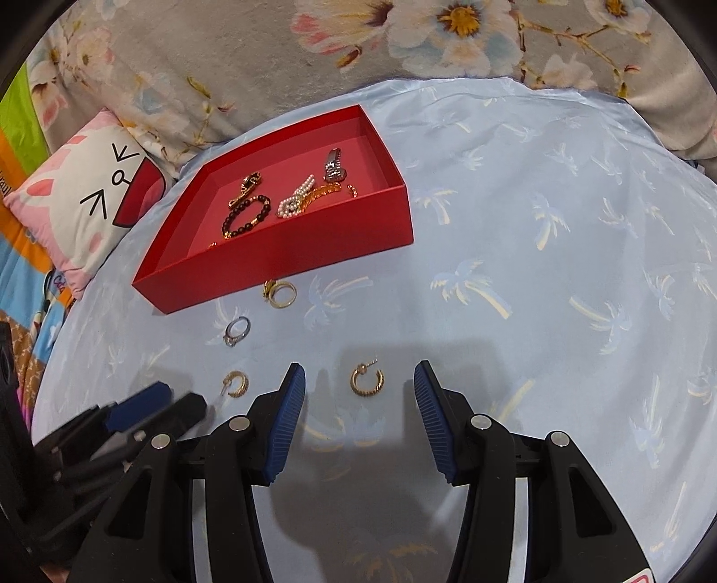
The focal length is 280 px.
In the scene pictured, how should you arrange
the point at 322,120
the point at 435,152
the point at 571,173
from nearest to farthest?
the point at 571,173 → the point at 435,152 → the point at 322,120

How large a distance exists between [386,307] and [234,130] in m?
0.536

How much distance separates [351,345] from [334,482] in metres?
0.078

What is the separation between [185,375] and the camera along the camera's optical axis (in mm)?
175

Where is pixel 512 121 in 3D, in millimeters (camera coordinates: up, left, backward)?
(229, -193, -259)

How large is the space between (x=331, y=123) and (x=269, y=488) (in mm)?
390

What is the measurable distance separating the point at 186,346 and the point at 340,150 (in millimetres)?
287

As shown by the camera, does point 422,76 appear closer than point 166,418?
No

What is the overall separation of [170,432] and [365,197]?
0.171 metres

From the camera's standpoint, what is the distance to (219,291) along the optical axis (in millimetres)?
208

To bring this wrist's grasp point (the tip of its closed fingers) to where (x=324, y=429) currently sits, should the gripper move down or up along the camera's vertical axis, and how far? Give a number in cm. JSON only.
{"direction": "down", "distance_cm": 3.1}

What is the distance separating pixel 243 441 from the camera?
0.069 meters

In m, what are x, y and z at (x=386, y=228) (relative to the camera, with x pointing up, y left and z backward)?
(0.049, -0.017, -0.181)

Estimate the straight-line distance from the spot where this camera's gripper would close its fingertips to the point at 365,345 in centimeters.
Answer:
3.1

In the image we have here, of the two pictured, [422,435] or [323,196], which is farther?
[323,196]

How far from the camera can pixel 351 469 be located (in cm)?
11.8

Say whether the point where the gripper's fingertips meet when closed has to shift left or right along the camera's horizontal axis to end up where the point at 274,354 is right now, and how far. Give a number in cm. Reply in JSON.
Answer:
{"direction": "left", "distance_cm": 5.6}

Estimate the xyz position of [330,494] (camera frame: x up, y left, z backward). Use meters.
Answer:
(-0.095, 0.015, -0.112)

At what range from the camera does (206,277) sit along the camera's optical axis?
19.3cm

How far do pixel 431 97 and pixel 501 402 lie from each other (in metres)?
0.389

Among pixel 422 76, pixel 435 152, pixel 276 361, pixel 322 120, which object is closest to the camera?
pixel 276 361

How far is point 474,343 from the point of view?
142 millimetres

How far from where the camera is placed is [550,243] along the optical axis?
16.5 cm

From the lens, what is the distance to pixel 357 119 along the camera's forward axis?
313mm

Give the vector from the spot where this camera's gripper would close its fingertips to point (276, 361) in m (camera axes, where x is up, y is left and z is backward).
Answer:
(-0.001, 0.054, -0.036)

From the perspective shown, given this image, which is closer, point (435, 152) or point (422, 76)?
point (435, 152)

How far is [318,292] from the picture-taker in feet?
0.624
